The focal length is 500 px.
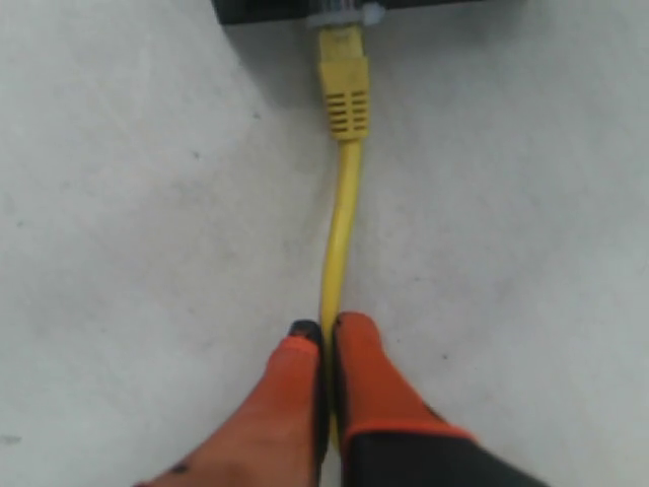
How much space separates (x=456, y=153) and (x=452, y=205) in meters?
0.01

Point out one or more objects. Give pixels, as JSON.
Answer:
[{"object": "box", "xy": [259, 9]}]

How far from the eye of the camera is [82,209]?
0.431 feet

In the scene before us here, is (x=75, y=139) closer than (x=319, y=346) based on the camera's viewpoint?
No

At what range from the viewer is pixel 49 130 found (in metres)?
0.13

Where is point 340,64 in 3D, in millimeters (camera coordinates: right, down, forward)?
(4, -35, 111)

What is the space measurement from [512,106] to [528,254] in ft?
0.14

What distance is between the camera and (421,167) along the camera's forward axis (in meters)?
0.14

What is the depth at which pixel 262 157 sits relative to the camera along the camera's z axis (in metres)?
0.14

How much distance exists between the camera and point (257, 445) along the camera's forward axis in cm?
6.8

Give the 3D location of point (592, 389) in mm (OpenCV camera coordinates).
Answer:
(81, 50, 151)

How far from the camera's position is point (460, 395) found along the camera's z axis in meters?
0.15

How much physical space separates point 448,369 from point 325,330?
52 mm

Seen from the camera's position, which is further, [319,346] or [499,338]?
[499,338]

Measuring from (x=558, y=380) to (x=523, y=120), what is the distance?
7.7 centimetres

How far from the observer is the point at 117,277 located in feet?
0.44

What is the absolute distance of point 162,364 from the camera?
13.7 cm

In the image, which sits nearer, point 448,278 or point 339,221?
point 339,221
